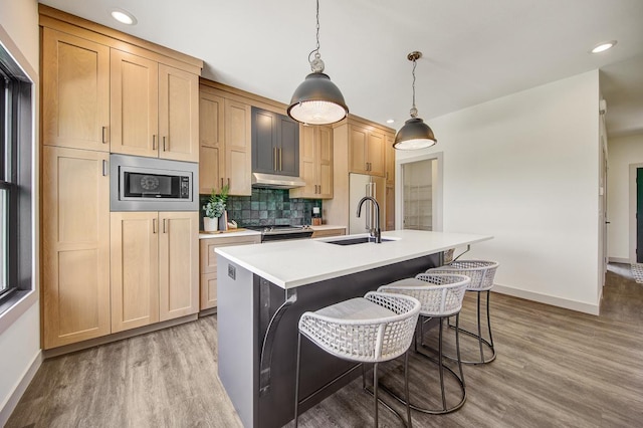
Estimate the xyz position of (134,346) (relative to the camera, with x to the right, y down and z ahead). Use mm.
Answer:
(-1608, 1134, 2176)

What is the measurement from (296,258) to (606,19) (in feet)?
9.93

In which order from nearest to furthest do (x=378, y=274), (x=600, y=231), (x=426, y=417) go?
(x=426, y=417)
(x=378, y=274)
(x=600, y=231)

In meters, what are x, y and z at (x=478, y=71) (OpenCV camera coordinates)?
(1.73, -1.57, 2.79)

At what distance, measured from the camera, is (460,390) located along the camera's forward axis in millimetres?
1636

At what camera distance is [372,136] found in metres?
4.55

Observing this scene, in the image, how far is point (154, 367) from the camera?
6.15 ft

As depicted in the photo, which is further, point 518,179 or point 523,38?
point 518,179

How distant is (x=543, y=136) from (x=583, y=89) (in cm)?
55

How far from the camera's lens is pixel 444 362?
6.35ft

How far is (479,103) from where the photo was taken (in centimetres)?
365

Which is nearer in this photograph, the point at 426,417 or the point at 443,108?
the point at 426,417

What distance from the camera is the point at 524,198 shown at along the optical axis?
324cm

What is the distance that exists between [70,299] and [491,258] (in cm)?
462

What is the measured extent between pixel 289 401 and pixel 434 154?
401 cm

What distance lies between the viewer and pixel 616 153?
514cm

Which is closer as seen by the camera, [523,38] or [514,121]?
[523,38]

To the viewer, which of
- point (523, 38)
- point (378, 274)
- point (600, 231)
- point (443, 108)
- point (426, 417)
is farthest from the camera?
point (443, 108)

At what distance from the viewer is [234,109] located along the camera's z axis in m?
3.20

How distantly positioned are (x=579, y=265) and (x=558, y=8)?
2596 mm

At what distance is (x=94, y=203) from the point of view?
2.09m

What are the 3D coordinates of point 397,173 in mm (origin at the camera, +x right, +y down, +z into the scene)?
(1462, -784, 4887)

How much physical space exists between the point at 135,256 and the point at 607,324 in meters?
4.60
